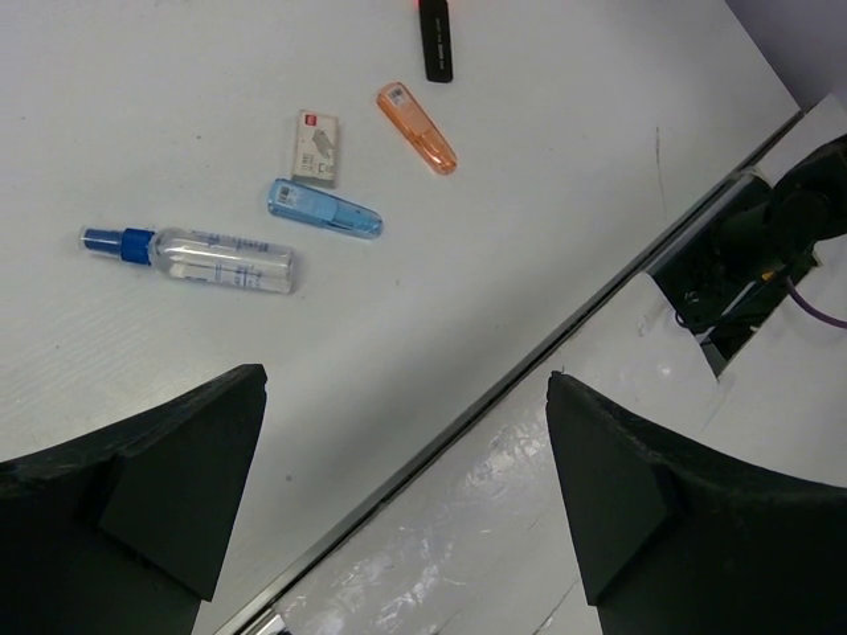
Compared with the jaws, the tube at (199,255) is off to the left.
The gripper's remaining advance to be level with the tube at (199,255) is 0.16 meters.
